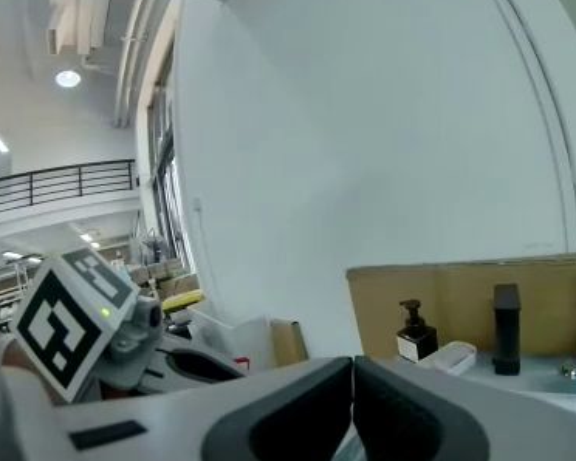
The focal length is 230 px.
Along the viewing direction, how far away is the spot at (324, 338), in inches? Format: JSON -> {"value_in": 32.9}
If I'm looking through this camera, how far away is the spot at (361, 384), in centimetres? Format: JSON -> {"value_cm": 8.4}
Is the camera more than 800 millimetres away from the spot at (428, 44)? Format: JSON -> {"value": false}
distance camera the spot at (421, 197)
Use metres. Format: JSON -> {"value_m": 0.474}
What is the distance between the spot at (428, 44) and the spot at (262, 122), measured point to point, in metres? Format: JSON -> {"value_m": 0.691}
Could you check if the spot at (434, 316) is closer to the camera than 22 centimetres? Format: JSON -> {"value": false}
